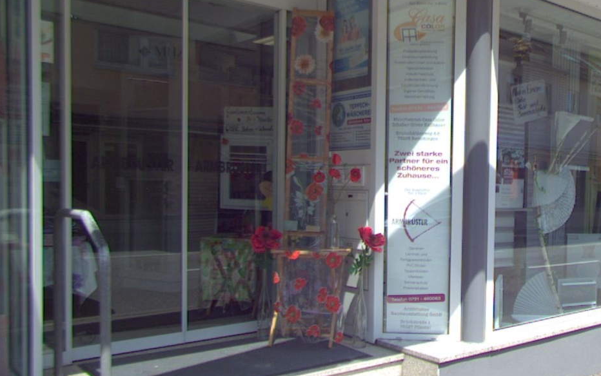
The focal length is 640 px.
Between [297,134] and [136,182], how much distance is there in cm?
289

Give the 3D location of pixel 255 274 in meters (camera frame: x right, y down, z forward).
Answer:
(-0.33, 0.64, 5.05)

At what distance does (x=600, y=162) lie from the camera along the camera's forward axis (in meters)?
5.77

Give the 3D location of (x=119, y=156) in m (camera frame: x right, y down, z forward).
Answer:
(-1.08, -0.18, 4.18)

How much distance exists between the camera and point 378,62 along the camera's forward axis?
431 centimetres

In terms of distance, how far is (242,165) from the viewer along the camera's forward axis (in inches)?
223

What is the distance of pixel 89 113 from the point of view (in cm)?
781

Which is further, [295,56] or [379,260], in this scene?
[295,56]

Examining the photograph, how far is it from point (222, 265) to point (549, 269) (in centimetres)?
266

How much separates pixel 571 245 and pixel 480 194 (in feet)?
5.96

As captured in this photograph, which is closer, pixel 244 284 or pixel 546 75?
pixel 244 284

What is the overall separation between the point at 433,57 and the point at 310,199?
1306 mm

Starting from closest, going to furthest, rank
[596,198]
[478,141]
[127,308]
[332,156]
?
1. [478,141]
2. [332,156]
3. [127,308]
4. [596,198]

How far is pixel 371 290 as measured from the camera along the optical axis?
14.3ft

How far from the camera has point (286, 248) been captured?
4.29 meters

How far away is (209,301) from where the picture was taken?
5.35m

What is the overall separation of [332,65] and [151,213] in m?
3.22

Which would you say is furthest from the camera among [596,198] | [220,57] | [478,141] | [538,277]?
[220,57]

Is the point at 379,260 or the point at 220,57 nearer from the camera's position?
the point at 379,260

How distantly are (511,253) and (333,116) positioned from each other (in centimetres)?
228

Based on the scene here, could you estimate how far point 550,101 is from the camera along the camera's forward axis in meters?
5.56

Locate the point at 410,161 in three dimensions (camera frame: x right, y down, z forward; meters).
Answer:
(0.74, -0.17, 4.28)

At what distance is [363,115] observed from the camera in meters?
4.56
